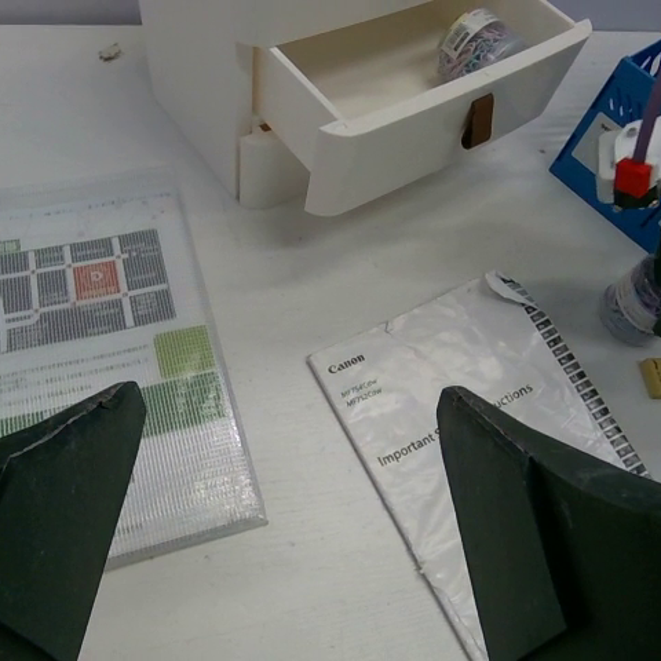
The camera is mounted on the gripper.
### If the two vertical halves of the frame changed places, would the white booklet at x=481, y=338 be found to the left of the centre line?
yes

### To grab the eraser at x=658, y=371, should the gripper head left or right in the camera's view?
right

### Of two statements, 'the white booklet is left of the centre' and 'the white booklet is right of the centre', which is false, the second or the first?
the first

